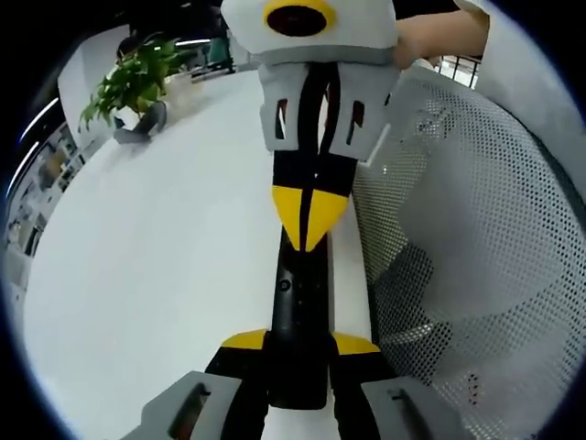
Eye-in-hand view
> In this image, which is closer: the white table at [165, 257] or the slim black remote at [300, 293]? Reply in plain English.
It's the slim black remote.
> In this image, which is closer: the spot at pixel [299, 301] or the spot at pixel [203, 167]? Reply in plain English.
It's the spot at pixel [299, 301].
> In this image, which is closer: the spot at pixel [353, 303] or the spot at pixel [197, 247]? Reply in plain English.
It's the spot at pixel [353, 303].
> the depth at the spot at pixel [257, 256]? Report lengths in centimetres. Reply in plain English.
Estimated at 16.4cm.
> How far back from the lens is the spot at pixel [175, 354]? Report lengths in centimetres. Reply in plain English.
Close to 11.2cm.
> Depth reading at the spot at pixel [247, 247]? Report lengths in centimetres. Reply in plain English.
The spot at pixel [247, 247] sits about 17.0cm away.
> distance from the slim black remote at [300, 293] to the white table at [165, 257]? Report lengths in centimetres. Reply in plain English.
Somewhere around 14.3cm.
